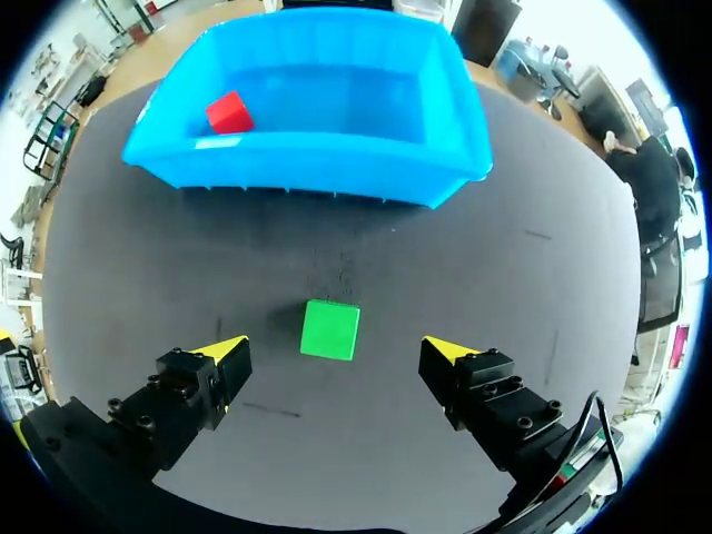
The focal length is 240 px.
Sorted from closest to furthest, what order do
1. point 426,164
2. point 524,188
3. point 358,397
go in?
point 426,164 → point 358,397 → point 524,188

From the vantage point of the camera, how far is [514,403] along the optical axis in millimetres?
48

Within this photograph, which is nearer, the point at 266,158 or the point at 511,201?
the point at 266,158

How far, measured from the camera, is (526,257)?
15.8 cm

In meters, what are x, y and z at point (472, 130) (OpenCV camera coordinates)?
(0.068, -0.068, 0.098)

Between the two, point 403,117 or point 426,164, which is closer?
point 426,164

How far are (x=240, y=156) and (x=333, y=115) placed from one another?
0.329ft

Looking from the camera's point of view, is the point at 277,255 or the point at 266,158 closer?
the point at 266,158

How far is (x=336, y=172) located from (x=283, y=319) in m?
0.101

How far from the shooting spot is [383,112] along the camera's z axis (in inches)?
6.75

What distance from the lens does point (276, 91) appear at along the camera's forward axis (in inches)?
6.85

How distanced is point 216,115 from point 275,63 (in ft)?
0.327

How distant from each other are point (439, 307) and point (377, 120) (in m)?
0.155

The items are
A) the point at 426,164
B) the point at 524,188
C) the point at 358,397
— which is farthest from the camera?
the point at 524,188

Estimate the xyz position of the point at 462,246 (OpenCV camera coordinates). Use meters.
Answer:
(0.088, -0.010, 0.159)

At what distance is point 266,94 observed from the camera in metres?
0.174

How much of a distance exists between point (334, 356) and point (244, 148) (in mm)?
117

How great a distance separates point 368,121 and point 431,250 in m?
0.115

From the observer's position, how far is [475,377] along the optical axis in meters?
0.063

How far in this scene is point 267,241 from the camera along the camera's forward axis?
160mm

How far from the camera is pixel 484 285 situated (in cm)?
15.5

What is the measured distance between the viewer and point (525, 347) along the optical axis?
148 mm

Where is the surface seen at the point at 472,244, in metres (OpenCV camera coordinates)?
(0.097, -0.011, 0.159)
